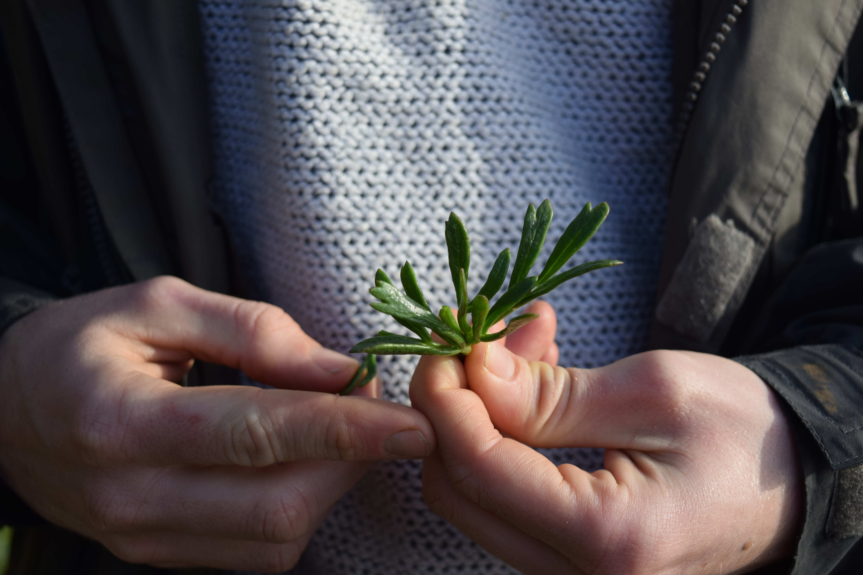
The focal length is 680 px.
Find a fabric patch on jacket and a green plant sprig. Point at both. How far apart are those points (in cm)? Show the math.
Fabric patch on jacket: pixel (706, 278), depth ≈ 21.9 cm
Green plant sprig: pixel (479, 305), depth ≈ 14.5 cm
Difference in the image plane ≈ 7.9 cm
Depth difference = 21.9 - 14.5 = 7.4 cm
Total distance = sqrt(difference in the image plane^2 + depth difference^2) = sqrt(7.9^2 + 7.4^2) = 10.8 cm
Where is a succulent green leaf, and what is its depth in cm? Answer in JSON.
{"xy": [402, 346], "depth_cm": 14.9}
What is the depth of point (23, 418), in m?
0.203
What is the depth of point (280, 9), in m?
0.225
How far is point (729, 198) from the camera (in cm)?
21.6
